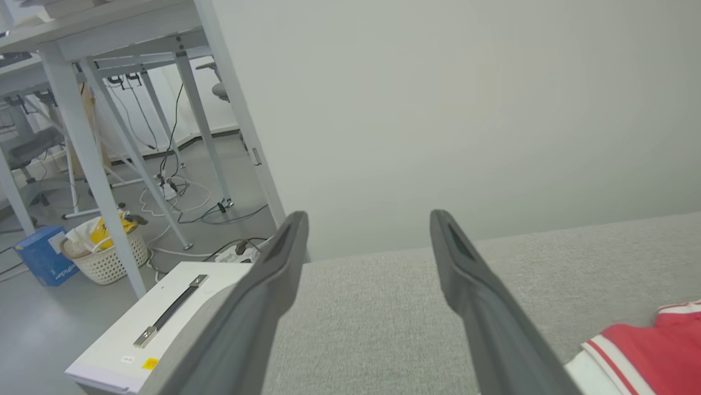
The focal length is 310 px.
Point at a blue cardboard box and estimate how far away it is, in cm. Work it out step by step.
Position in the image: (53, 268)
Edges: (35, 232), (65, 280)
Apparent size = sqrt((65 - 35)**2 + (280 - 232)**2) = 57 px
Actual size ~ 21.8 cm
Distance from the camera = focal length * actual size / apparent size = 310 * 21.8 / 57 = 118.6 cm
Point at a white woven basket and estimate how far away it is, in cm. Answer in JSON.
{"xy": [101, 267], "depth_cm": 109.8}
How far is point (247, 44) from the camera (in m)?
0.486
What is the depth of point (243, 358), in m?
0.062
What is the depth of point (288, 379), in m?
0.252
